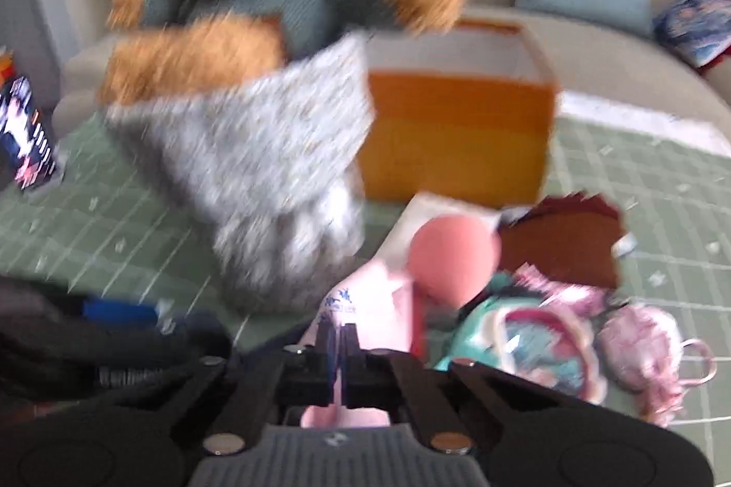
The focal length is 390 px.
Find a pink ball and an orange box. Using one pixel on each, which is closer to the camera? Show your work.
Pink ball: at (454, 252), depth: about 20.6 cm
Orange box: at (466, 100), depth: about 23.7 cm
Compare the depths: 20.6 < 23.7
Closer: pink ball
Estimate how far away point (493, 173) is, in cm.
27.0
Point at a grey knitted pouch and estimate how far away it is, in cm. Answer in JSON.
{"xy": [259, 157], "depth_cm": 15.8}
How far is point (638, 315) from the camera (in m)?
0.18
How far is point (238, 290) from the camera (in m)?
0.24
